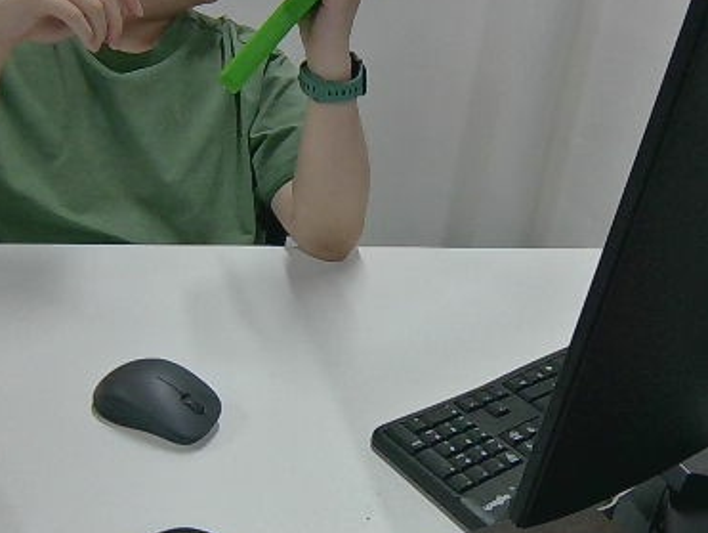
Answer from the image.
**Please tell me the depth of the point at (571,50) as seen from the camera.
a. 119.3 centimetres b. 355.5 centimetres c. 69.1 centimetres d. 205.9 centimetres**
d.

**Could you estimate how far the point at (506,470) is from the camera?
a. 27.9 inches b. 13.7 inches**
a.

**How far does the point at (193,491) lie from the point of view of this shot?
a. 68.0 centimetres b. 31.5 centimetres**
a.

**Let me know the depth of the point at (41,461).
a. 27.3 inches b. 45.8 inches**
a.

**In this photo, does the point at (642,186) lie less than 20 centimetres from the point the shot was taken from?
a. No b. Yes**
a.

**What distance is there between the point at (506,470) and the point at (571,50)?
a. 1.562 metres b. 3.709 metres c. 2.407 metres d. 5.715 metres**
a.

